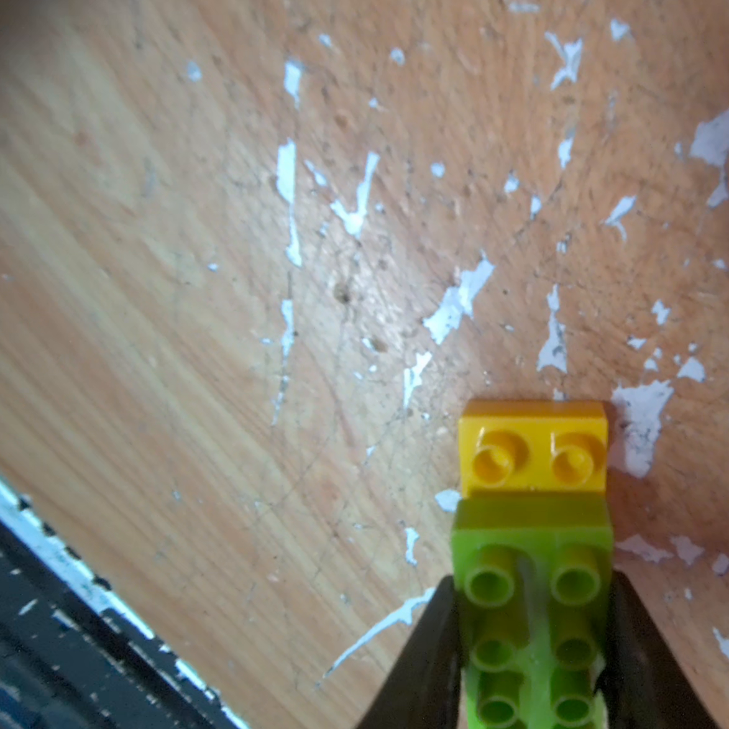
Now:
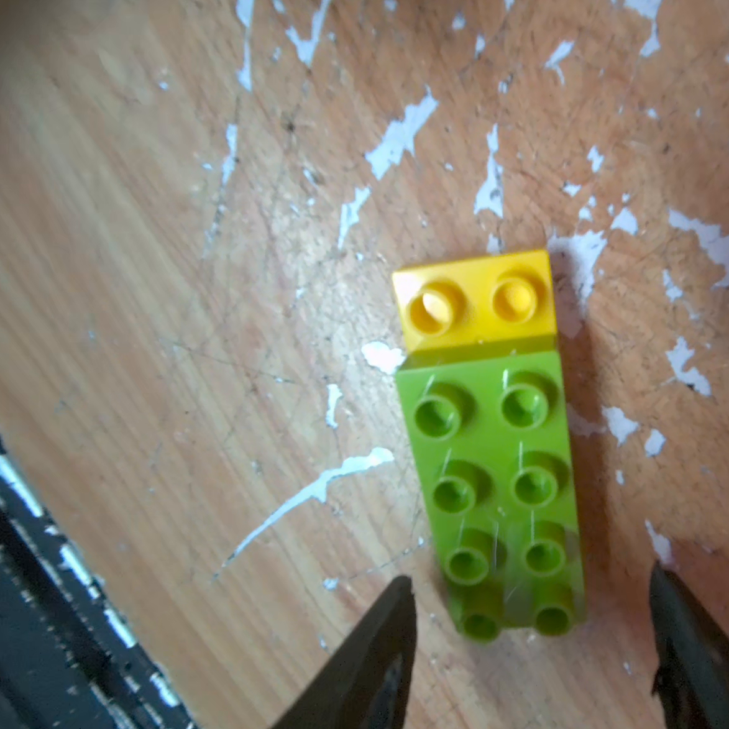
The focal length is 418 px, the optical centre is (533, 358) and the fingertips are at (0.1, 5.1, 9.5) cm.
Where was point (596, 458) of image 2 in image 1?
[665, 580]
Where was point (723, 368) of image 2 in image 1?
out of view
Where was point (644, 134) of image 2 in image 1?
[711, 285]
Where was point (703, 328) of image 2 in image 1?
out of view
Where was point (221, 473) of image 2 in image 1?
[313, 604]
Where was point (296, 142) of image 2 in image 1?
[352, 313]
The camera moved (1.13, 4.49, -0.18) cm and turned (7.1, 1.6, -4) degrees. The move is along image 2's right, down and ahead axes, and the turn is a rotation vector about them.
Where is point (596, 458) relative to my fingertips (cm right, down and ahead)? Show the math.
In image 1: (665, 580)
Lens distortion: small
Corrected for the turn = (665, 580) rotated by (-7.1, -1.6, 4) degrees = (644, 658)
Parallax in y = 658 - 458 = 200 px
Pixels from centre = 658 - 358 = 300 px
Depth = (focal length * move down - pixels from centre * move ahead) / parallax = (418 * 4.49 - 300 * (-0.18)) / 200 = (1876.82 - (-54)) / 200 = 1930.82 / 200 = 9.7 cm
Right of the camera = (x - centre x) * depth / focal length = (596 - 533) * 9.7 / 418 = 1.5 cm
Down from the camera = (y - centre y) * depth / focal length = (458 - 358) * 9.7 / 418 = 2.3 cm
Offset = (right, down, depth) - fingertips = (1.5, 2.3, 9.7) - (0.1, 5.1, 9.5) = (1.4, -2.8, 0.2) cm
Is that point where the fingertips would close? no
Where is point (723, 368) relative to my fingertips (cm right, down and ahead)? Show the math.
In image 1: out of view, so can't triangulate
Estimated depth ~ 9.8 cm
Right of the camera = (x - centre x) * depth / focal length = (723 - 533) * 9.8 / 418 = 4.5 cm
Down from the camera = (y - centre y) * depth / focal length = (368 - 358) * 9.8 / 418 = 0.2 cm
Offset = (right, down, depth) - fingertips = (4.5, 0.2, 9.8) - (0.1, 5.1, 9.5) = (4.4, -4.9, 0.3) cm
Is that point where the fingertips would close? no
